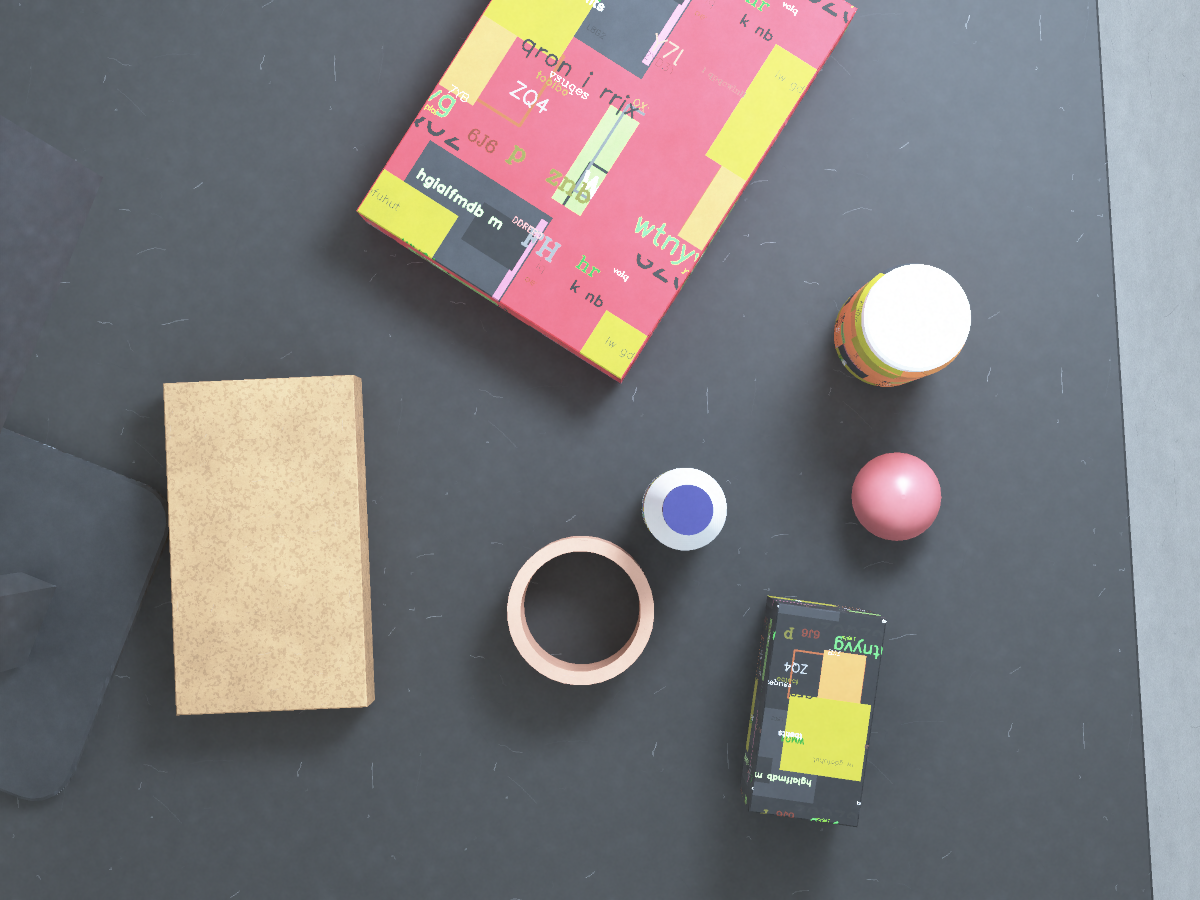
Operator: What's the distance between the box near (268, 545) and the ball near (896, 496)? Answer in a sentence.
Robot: It comes to 15.7 inches.
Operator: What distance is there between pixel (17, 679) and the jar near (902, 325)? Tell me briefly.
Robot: Just about 24.1 inches.
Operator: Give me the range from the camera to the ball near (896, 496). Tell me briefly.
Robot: 44.5 inches from the camera.
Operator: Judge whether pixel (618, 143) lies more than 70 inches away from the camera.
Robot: no
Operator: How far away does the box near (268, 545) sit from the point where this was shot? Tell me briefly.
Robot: Estimated at 45.2 inches.
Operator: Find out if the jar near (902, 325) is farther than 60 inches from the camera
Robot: no
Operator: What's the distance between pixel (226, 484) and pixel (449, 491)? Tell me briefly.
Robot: Just about 5.7 inches.
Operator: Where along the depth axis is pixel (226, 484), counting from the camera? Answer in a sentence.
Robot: It's 45.3 inches away.
